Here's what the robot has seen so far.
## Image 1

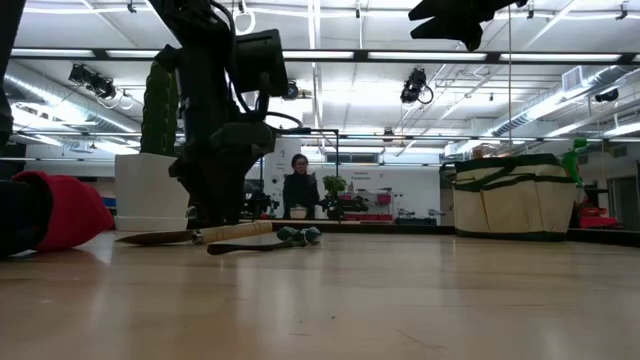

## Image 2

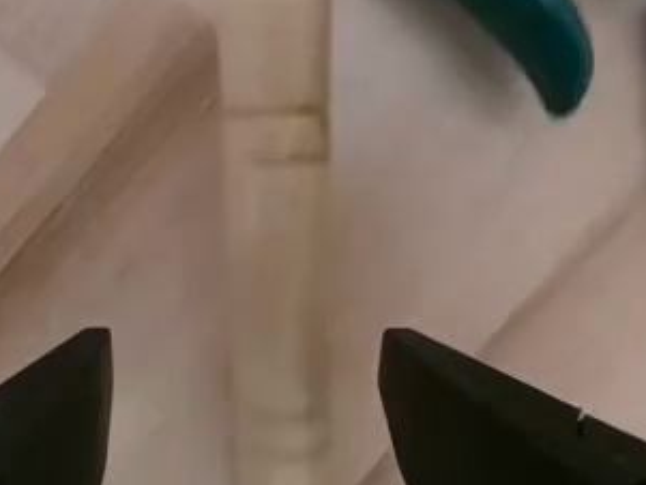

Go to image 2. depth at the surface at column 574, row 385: 0.149 meters
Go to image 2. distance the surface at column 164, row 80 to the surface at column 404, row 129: 0.044 meters
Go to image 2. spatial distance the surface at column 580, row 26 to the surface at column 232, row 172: 0.059 meters
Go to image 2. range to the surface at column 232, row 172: 0.106 meters
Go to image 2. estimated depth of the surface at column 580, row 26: 0.118 meters
